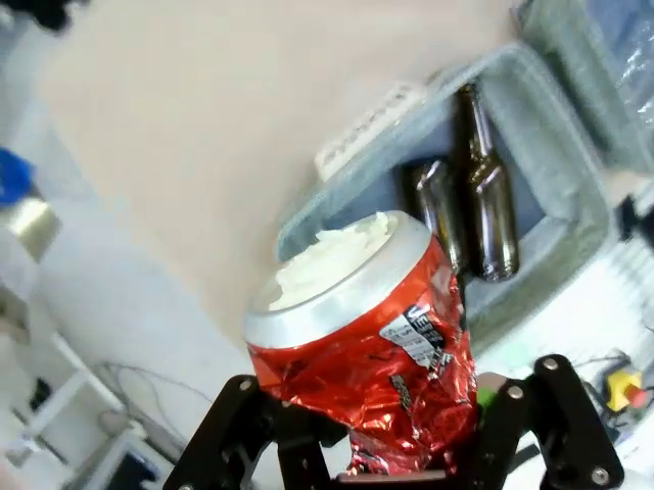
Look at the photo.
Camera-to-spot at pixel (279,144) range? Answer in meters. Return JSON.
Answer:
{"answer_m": 0.360}
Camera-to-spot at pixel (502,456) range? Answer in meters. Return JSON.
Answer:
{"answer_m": 0.074}
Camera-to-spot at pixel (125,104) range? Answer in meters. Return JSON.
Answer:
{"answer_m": 0.345}
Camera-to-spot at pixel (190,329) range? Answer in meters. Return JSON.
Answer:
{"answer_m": 1.365}
